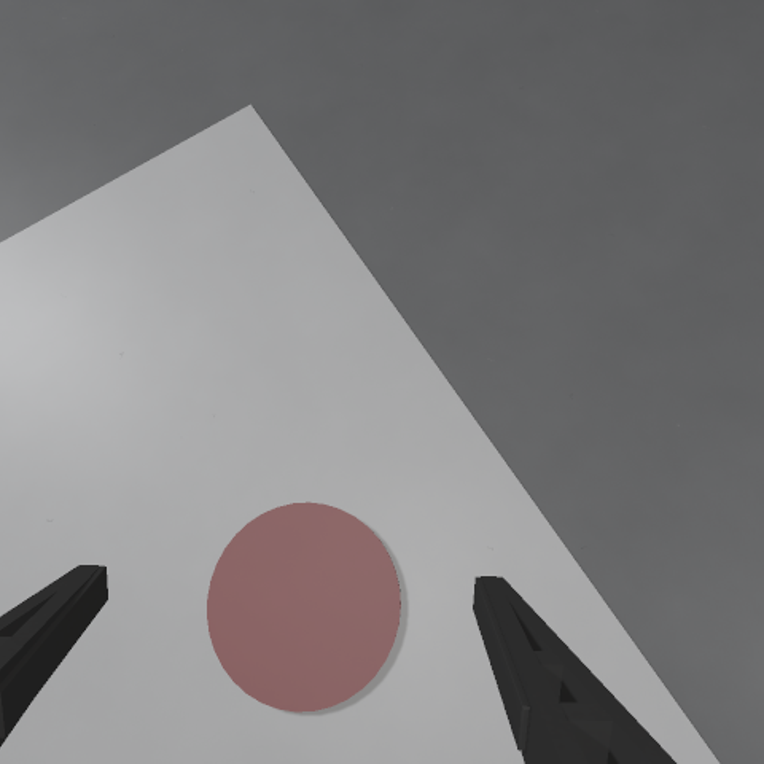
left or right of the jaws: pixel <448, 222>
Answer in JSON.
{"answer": "right"}
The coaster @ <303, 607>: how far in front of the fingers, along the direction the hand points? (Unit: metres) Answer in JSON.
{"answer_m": 0.186}
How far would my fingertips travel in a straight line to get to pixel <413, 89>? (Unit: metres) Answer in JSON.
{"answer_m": 0.395}
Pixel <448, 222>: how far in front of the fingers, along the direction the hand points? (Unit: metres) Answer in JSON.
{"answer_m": 0.298}
